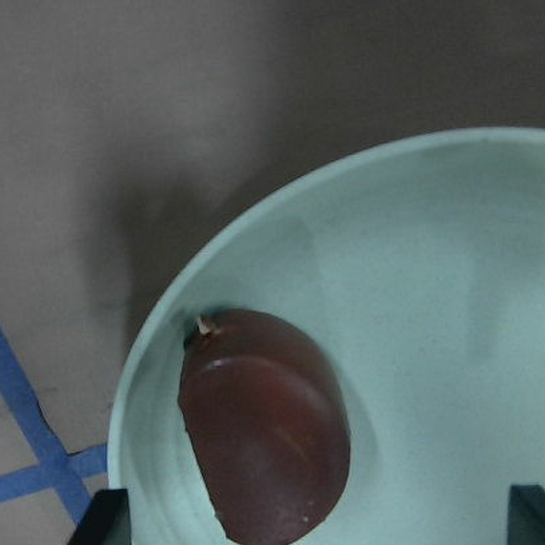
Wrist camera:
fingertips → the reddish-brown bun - 0.021 m
